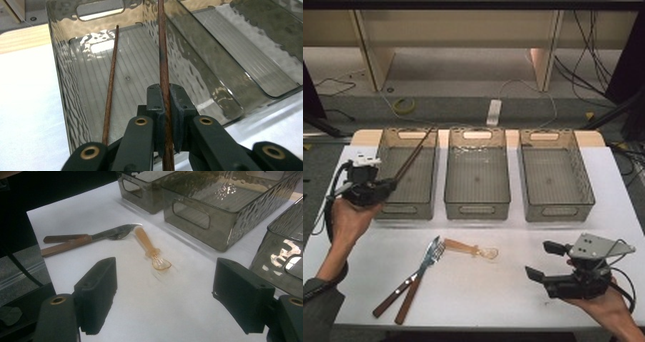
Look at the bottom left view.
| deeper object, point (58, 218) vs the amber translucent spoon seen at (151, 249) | point (58, 218) |
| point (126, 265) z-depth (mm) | 263 |
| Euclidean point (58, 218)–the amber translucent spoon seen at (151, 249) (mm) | 290 |
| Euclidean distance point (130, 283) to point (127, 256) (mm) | 59 |
